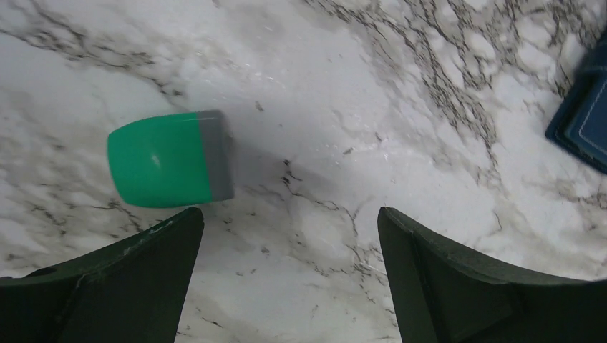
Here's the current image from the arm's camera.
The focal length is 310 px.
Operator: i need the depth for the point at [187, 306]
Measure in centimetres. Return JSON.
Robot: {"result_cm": 17.9}
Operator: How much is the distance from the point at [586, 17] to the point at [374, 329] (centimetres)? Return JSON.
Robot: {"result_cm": 24.1}
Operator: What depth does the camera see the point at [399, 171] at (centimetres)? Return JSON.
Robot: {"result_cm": 18.8}
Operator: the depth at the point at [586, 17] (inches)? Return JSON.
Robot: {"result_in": 7.5}
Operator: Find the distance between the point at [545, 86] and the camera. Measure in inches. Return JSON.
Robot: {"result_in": 7.7}
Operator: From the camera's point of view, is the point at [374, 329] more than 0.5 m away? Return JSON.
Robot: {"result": false}
